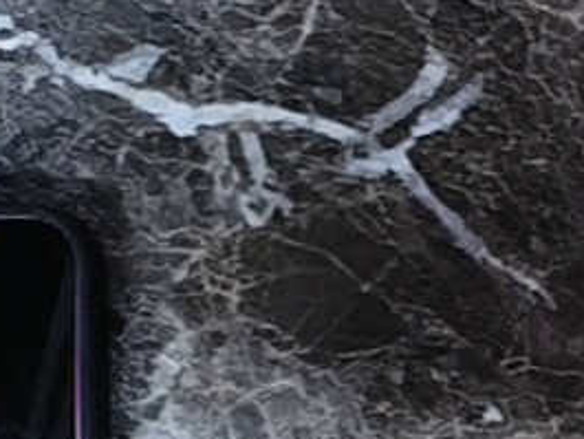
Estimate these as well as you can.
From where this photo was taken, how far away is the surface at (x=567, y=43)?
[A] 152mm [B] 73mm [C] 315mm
[A] 152mm

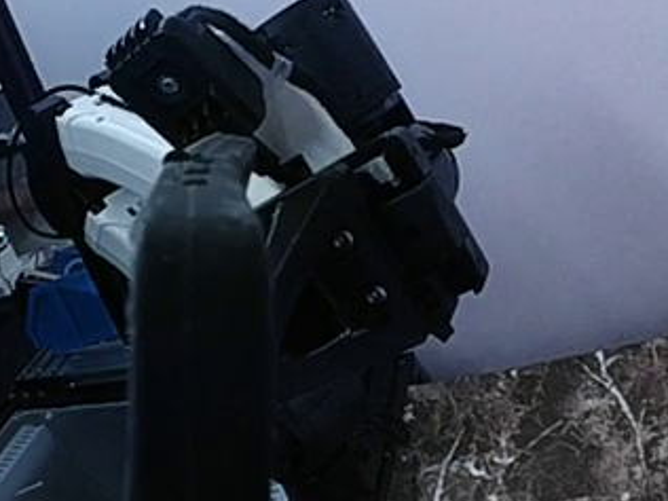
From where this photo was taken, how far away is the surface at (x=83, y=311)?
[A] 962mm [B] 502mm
[A] 962mm

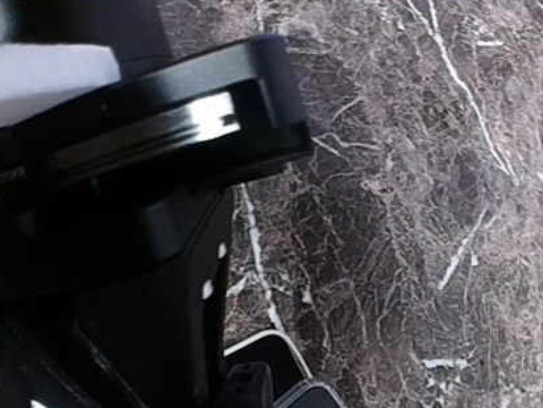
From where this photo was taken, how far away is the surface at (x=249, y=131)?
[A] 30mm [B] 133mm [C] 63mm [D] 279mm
[C] 63mm

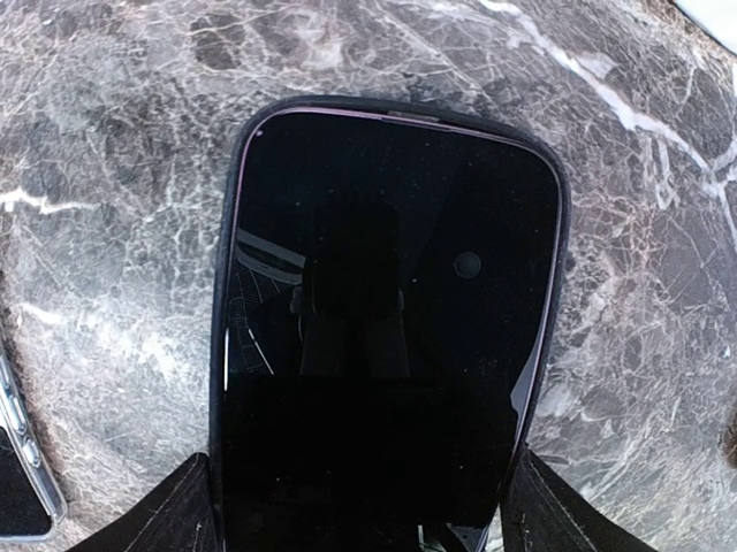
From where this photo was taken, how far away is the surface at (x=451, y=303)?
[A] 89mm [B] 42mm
[A] 89mm

